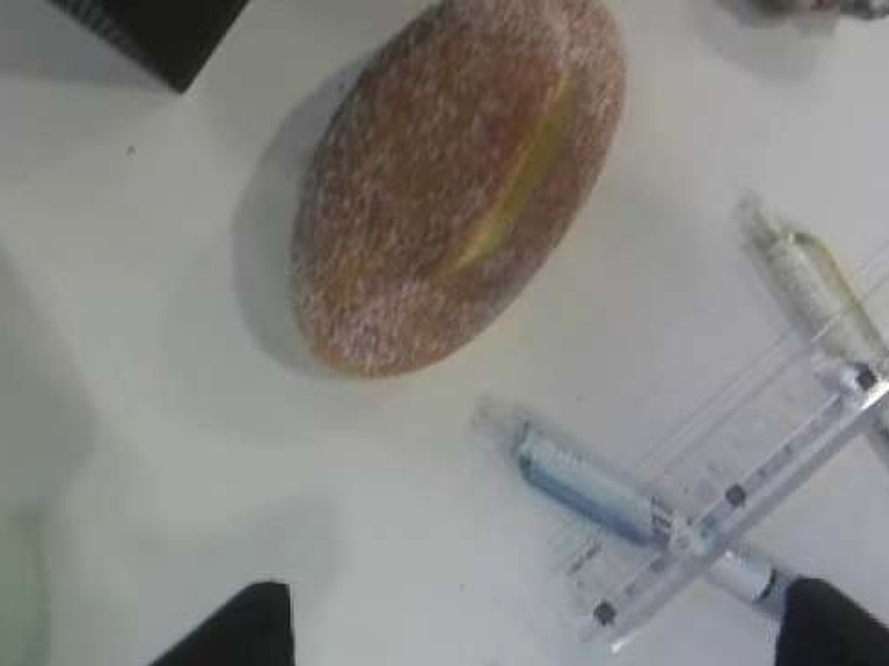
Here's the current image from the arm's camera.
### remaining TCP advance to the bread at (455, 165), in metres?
0.109

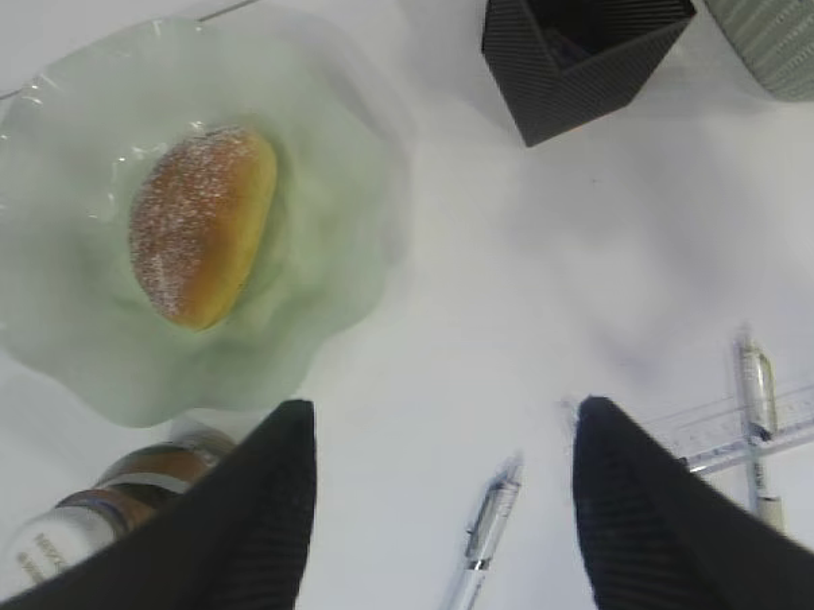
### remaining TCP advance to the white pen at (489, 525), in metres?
0.192

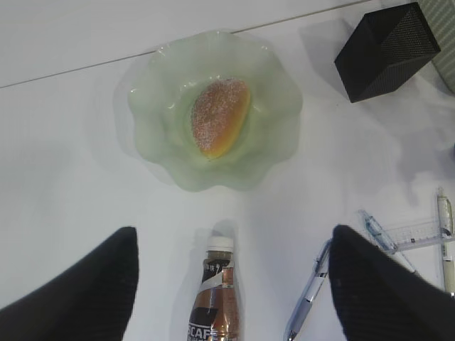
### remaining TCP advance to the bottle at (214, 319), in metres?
0.190

